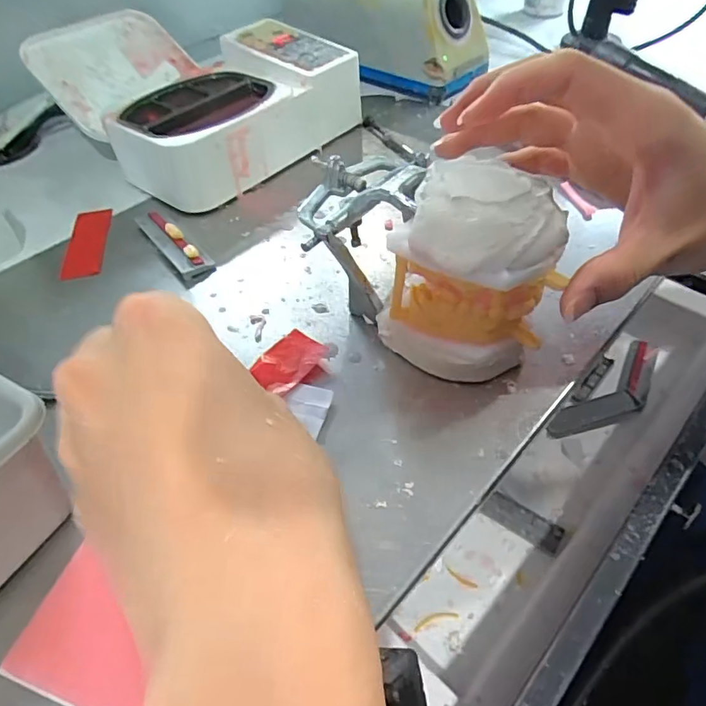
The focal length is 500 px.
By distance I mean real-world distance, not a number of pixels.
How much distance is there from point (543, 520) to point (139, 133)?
404mm

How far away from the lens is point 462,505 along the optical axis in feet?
0.710

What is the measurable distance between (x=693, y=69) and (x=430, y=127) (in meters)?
0.741

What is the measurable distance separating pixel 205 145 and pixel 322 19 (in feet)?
0.767

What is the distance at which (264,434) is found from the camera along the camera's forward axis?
12.7 centimetres

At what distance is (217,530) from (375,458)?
4.91 inches

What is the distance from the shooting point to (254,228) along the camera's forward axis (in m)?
0.350

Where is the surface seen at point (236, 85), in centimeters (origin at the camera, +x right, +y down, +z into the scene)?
(-9.5, -21.7, 40.2)

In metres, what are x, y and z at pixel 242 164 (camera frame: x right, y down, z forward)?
(-0.082, -0.140, 0.369)

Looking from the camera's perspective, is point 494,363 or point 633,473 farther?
point 633,473

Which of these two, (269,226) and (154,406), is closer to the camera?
(154,406)

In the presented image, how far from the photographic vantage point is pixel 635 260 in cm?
20.8

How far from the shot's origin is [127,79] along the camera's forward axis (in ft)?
1.417

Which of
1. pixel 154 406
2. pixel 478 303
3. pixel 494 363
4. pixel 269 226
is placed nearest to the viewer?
pixel 154 406

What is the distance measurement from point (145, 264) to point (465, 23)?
0.371 metres

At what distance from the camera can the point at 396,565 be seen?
0.657 feet

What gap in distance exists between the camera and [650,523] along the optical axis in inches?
11.60

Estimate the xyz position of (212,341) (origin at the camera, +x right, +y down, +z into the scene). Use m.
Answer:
(-0.040, -0.003, 0.142)

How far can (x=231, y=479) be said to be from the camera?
0.115 m

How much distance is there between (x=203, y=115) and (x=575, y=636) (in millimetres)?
409

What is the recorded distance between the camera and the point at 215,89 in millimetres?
398

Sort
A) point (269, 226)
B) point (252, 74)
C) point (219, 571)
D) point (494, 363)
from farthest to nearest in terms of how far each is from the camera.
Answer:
1. point (252, 74)
2. point (269, 226)
3. point (494, 363)
4. point (219, 571)
